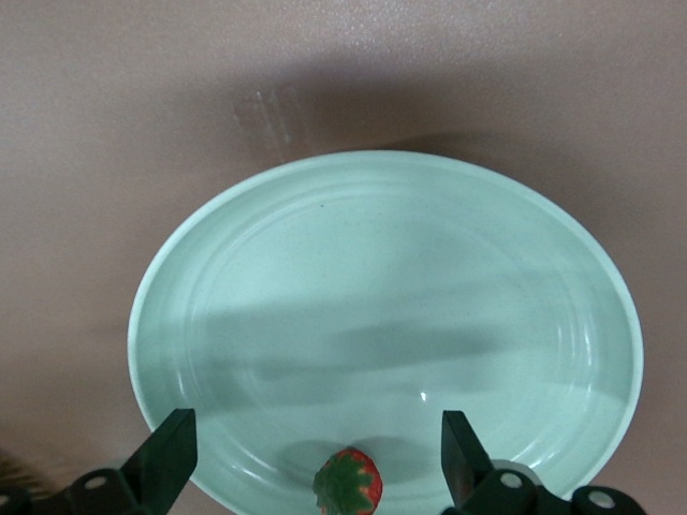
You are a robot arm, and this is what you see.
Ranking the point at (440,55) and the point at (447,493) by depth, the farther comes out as the point at (447,493).
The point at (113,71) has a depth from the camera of 14.5 cm.
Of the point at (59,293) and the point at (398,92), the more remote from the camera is the point at (59,293).
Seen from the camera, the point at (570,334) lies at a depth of 16.3 cm.
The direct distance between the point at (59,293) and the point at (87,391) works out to 5.6 cm.
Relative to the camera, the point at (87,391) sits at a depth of 20.9 cm.
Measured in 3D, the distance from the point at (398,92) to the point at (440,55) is 1.8 cm.
